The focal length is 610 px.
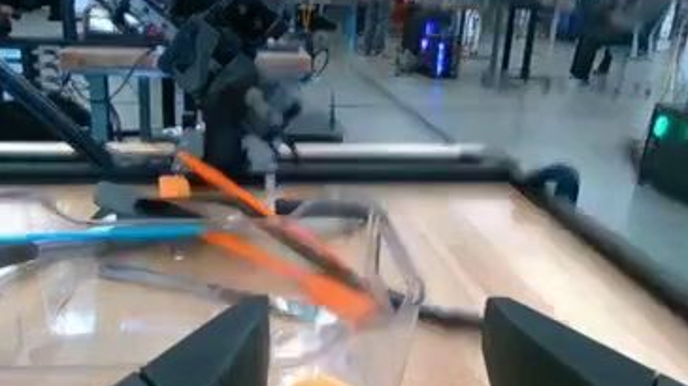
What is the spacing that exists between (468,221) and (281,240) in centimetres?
22.2

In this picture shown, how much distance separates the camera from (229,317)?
3.64 inches

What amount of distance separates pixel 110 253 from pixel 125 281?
0.06 meters

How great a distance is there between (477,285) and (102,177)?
0.46 m

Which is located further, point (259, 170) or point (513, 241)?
point (259, 170)

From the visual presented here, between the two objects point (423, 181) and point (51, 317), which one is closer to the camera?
point (51, 317)

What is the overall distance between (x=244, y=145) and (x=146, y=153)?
14.6 centimetres

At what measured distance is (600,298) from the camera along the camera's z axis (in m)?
0.52

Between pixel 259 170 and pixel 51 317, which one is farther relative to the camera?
pixel 259 170

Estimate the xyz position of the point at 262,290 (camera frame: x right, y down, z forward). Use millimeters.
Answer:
(-67, 80, 496)

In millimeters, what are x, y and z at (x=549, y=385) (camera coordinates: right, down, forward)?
(28, 26, 82)

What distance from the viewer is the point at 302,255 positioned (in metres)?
0.55

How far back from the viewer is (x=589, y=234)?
0.62 m

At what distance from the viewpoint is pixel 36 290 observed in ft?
1.55

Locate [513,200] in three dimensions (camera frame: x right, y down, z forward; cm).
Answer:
(20.3, 1.0, 74.3)

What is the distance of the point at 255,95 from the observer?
22.50 inches

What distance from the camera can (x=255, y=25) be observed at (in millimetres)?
570

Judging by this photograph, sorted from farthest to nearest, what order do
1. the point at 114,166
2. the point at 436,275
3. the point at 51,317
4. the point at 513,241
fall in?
the point at 114,166 > the point at 513,241 > the point at 436,275 > the point at 51,317

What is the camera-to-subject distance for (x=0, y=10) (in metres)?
1.91

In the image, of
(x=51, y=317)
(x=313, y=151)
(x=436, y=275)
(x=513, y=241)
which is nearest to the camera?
(x=51, y=317)

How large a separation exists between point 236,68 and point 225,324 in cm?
47.7

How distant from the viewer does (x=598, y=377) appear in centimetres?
7.4

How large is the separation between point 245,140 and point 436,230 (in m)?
0.26
